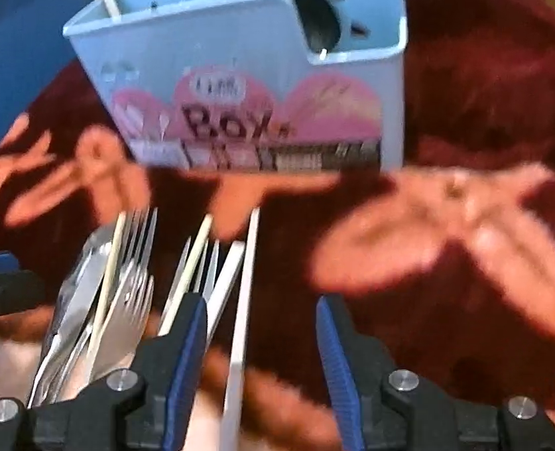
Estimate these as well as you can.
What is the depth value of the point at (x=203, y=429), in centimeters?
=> Approximately 15.0 cm.
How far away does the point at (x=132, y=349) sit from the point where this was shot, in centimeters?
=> Approximately 17.8 cm.
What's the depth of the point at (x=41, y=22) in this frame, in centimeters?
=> Approximately 53.5 cm.
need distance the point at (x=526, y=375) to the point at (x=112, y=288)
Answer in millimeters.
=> Approximately 192 mm.
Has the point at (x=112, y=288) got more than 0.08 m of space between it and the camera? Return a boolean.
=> True
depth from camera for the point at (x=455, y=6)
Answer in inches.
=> Approximately 13.1 in.
